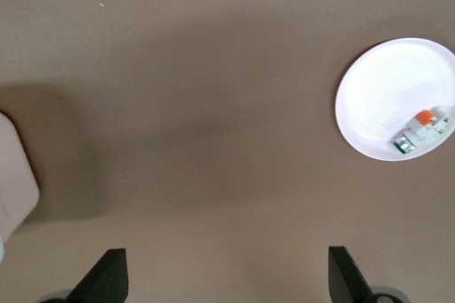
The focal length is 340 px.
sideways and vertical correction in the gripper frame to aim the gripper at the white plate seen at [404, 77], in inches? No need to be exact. 9 right; 4 up
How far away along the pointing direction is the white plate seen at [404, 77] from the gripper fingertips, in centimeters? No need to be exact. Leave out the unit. 34
